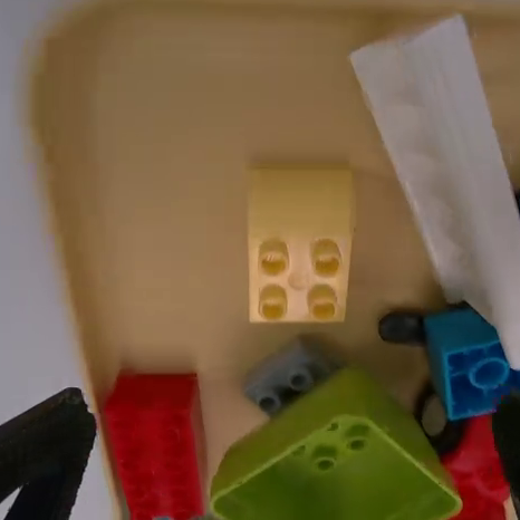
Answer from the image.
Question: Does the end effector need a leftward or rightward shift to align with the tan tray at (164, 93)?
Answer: left

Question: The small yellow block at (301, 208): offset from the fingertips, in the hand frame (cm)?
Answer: right 0.4 centimetres, up 2.7 centimetres, forward 5.7 centimetres

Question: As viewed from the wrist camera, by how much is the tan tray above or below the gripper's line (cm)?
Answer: up 5.9 centimetres

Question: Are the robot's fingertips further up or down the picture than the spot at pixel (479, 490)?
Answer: up

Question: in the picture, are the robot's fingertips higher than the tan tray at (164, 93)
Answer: no

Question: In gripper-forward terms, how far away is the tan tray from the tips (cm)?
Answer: 7.2 centimetres

